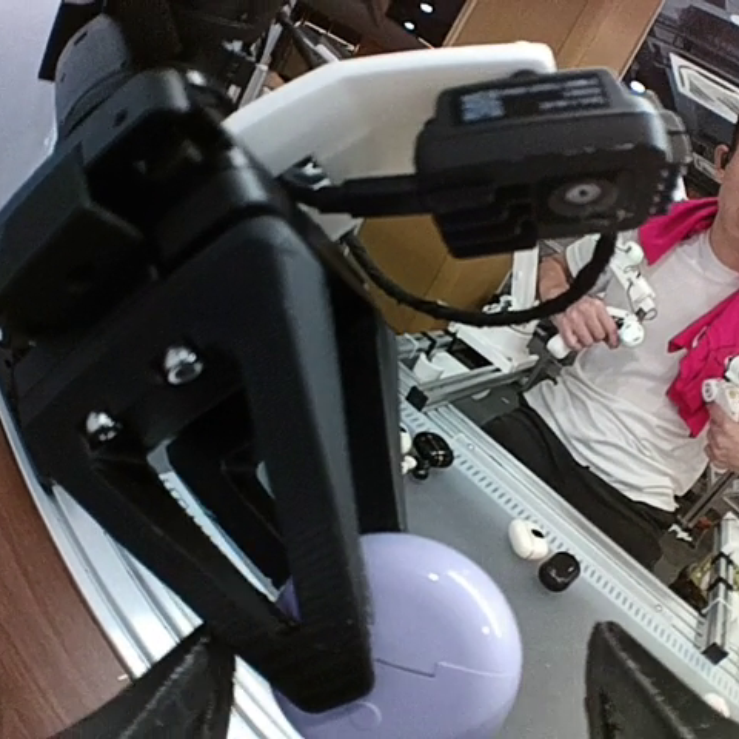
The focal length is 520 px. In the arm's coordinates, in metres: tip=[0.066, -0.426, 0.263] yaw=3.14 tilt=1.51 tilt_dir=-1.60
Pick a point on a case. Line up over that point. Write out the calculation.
Case: pixel (438, 645)
Where the gripper would land: (410, 654)
Error right in the picture: about -0.001 m
Error up in the picture: about -0.006 m
Picture right, in the arm's axes = (cos(yaw), sin(yaw)) = (cos(3.14), sin(3.14)) = (-1.000, 0.002)
Picture up, in the arm's axes = (-sin(yaw), cos(yaw)) = (-0.002, -1.000)
Move = error right * picture right + error up * picture up = -0.001 * (-1.000, 0.002) + (-0.006) * (-0.002, -1.000) = (0.001, 0.006) m
Goal = tip + move = (0.066, -0.426) + (0.001, 0.006) = (0.067, -0.420) m
Distance to move = sqrt(0.001^2 + 0.006^2) = 0.006 m
Lined up already (within 0.02 m)? 0.006 < 0.02, so yes
